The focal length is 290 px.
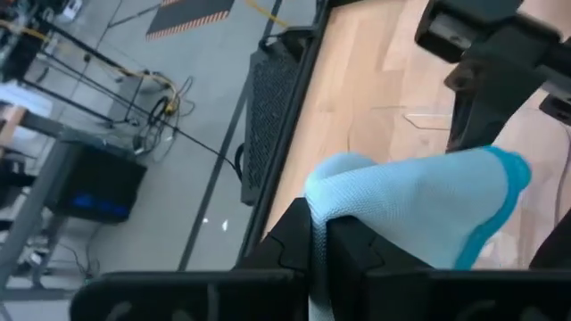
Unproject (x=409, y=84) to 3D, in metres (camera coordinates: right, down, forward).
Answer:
(0.167, -0.108, 0.393)

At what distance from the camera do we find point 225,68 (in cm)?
221.9

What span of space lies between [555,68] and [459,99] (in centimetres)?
4.2

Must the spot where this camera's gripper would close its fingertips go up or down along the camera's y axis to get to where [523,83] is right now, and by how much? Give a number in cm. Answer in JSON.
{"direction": "up", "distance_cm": 5.6}

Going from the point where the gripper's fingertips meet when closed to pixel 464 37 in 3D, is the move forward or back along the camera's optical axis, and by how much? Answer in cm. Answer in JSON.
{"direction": "forward", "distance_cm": 4.0}

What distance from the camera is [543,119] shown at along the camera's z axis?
0.296 meters

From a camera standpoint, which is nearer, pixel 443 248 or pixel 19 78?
pixel 443 248

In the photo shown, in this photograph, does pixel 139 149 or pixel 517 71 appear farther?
pixel 139 149

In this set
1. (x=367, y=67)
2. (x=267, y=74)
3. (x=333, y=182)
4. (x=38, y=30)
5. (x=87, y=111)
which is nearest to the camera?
(x=333, y=182)

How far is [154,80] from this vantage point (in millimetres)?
2689

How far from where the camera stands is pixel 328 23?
1.718 ft

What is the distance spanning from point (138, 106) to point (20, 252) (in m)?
1.435

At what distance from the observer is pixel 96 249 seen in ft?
7.449

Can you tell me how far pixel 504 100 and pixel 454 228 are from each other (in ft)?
0.249

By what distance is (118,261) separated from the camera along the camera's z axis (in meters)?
2.060

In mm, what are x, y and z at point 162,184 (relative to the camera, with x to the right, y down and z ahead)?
(-910, 151, 2097)

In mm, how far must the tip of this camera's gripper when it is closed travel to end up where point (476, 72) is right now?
110

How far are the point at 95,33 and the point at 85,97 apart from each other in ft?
5.209

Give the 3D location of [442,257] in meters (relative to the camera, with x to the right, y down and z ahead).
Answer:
(0.059, 0.036, 0.109)

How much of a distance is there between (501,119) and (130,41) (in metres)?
4.249

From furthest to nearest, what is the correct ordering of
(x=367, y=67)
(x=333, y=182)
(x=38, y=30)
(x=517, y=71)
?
(x=38, y=30), (x=367, y=67), (x=517, y=71), (x=333, y=182)

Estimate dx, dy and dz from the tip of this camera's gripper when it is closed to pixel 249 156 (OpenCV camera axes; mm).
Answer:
(-130, -41, 791)

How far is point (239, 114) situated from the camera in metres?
1.919

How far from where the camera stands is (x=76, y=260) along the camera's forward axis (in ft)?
7.600

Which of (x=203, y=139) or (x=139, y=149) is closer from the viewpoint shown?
(x=203, y=139)

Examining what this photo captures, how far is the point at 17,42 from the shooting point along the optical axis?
199.6cm
